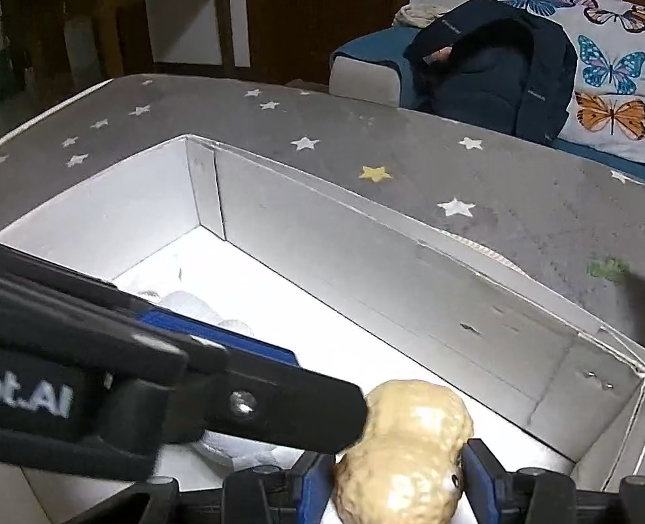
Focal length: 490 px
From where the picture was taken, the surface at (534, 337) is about 168 millimetres away.
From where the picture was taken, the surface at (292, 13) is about 2336 millimetres away.
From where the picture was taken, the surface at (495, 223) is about 319 millimetres away.
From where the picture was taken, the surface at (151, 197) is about 289 millimetres away.
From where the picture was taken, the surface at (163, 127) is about 491 millimetres away.
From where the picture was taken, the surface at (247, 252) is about 295 millimetres away.
